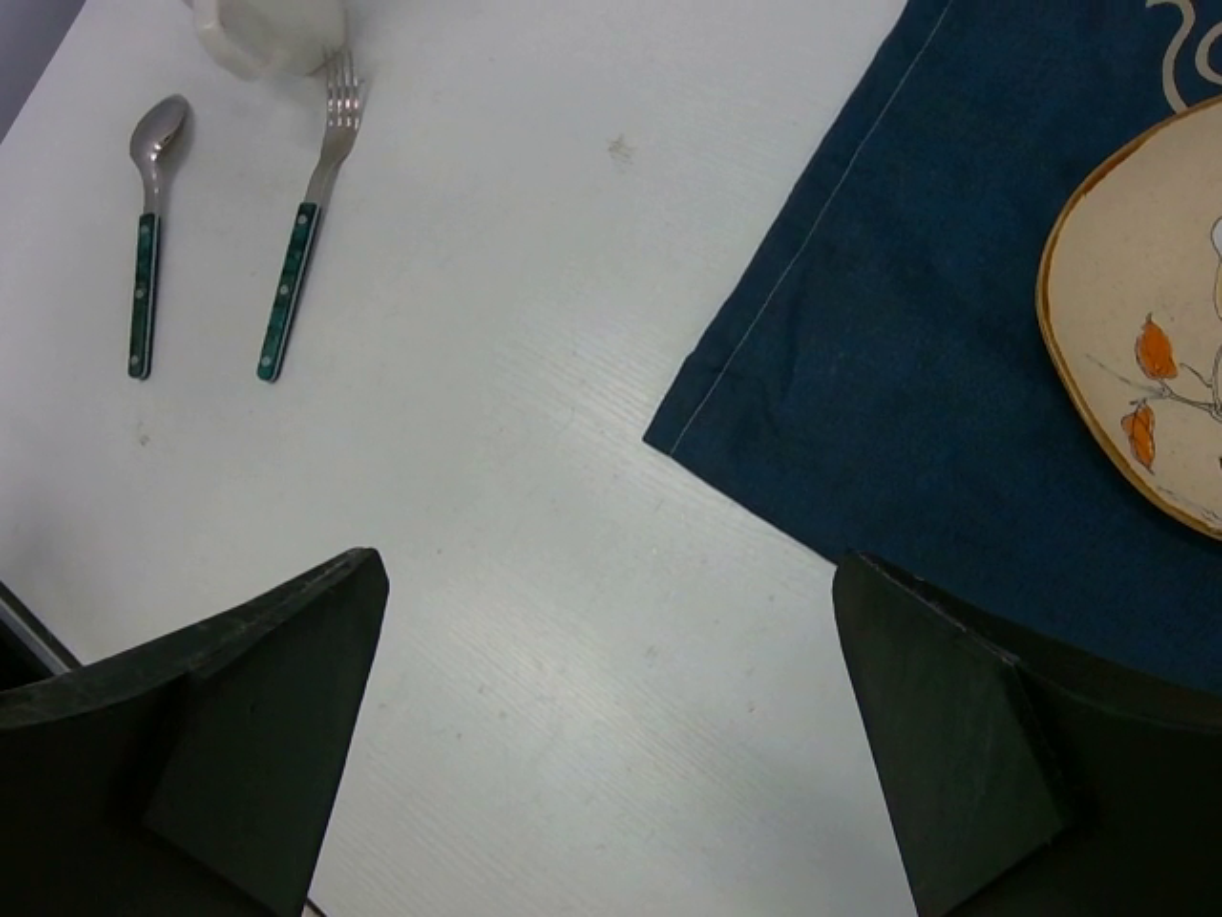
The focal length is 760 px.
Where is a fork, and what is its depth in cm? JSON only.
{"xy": [346, 106], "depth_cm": 48.3}
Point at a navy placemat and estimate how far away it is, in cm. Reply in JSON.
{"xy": [867, 396], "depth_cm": 35.6}
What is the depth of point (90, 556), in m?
0.484
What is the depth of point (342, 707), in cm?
12.7
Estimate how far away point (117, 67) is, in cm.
55.7
